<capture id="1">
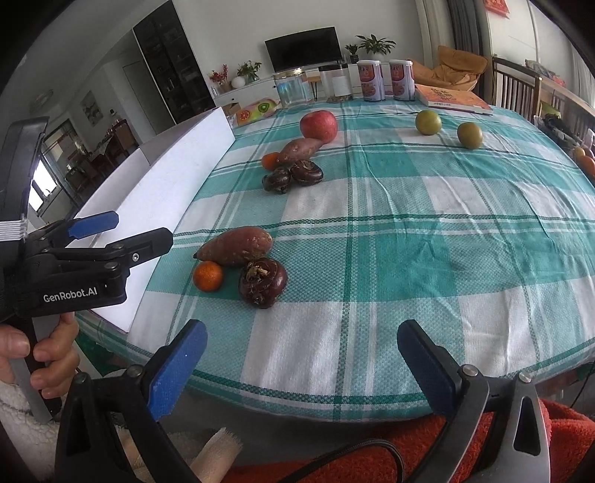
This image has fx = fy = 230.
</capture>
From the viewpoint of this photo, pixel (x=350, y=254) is 21 centimetres away.
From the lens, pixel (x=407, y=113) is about 41 centimetres away.
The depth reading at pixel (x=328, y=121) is 33 centimetres.
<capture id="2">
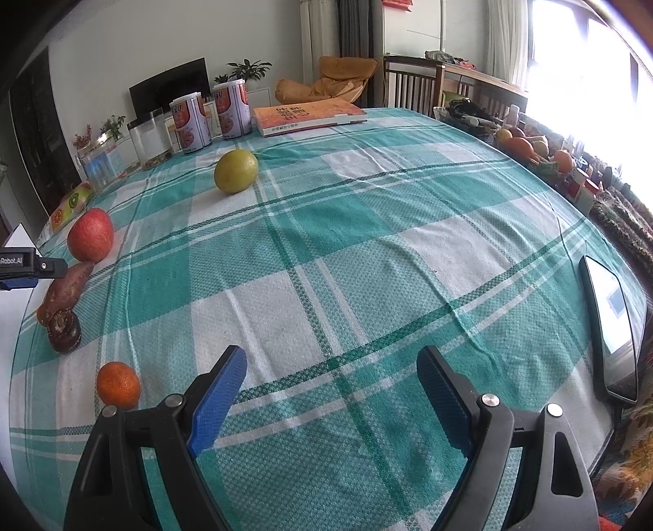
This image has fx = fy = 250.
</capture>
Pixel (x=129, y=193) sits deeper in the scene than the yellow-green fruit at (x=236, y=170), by 8 centimetres.
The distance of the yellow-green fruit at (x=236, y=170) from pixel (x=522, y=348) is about 30 centimetres.
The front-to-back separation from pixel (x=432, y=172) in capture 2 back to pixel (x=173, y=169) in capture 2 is 7 centimetres.
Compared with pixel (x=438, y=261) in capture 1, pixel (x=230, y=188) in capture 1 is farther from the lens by 16 centimetres.
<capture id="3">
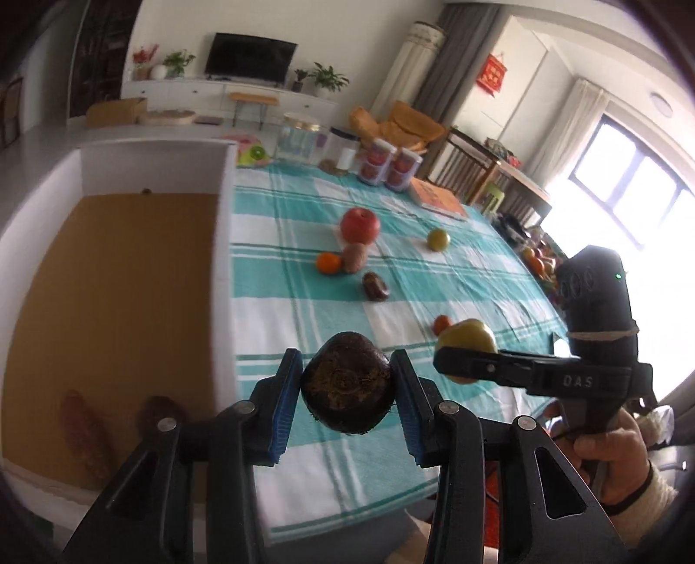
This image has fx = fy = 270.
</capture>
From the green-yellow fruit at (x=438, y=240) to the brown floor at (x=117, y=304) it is 56 centimetres.
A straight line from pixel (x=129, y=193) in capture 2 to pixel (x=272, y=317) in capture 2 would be 39 centimetres long.
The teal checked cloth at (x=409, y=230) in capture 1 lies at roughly 21 centimetres from the camera.
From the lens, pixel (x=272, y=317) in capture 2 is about 16 centimetres away.
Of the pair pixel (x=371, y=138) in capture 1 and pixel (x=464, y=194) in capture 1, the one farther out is pixel (x=371, y=138) in capture 1.
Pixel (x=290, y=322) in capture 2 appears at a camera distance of 15 centimetres.
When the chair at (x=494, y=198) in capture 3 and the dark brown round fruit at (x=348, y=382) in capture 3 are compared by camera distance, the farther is the chair.
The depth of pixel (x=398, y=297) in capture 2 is 16 centimetres.
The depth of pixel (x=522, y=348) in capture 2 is 13 centimetres.
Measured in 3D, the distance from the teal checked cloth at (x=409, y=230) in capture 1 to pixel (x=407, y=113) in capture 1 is 38 centimetres.
